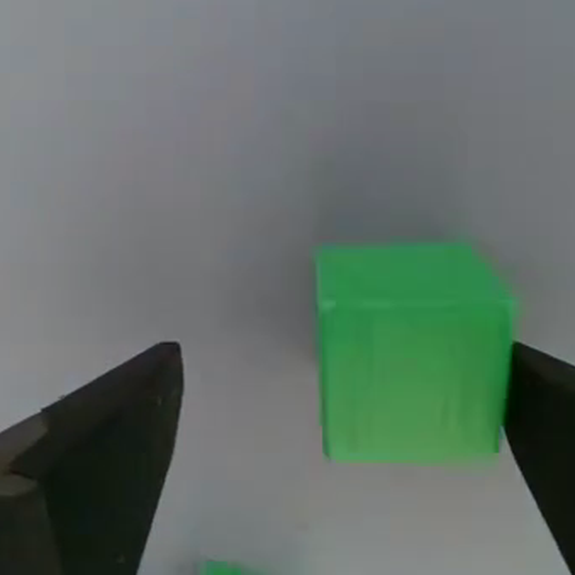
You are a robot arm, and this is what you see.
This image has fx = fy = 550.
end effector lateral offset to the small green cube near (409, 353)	0.4 inches to the right
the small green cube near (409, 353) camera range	3.5 inches
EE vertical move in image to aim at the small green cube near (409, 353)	up
